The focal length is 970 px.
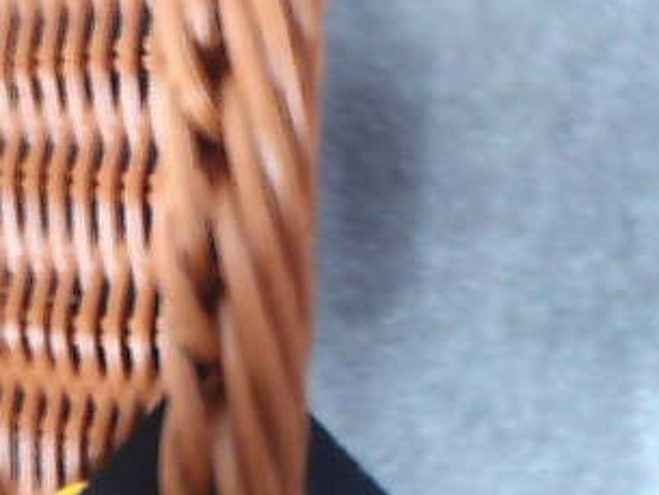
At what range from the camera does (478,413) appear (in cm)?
16.3

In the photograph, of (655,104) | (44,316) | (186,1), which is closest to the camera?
(186,1)

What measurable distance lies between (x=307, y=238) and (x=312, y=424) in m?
0.03

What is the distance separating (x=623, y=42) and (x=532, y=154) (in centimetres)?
2.1

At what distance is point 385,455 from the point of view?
16.9 centimetres

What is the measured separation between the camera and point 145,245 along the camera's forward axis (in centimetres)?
16.3

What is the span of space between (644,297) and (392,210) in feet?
0.14

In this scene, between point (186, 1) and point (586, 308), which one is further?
point (586, 308)

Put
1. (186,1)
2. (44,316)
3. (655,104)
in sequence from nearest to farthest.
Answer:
(186,1)
(655,104)
(44,316)

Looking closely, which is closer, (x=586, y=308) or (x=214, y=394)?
(x=214, y=394)

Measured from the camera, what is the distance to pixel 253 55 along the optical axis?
0.08 metres

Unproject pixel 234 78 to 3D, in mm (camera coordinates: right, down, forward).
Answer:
(-8, -15, 84)

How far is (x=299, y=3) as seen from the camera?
82 millimetres

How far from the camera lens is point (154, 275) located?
161 millimetres

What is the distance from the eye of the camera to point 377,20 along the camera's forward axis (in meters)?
0.16

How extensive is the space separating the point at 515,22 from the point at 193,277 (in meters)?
0.09

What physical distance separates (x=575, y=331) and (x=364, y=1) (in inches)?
2.50

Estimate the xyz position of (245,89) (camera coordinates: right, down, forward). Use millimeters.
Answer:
(-7, -14, 83)

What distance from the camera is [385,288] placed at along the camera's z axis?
6.53 inches

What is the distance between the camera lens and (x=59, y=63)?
0.542 feet

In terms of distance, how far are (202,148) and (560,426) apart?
9.4 centimetres

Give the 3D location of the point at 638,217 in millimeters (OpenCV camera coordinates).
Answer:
(46, -5, 152)

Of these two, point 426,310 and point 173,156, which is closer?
point 173,156
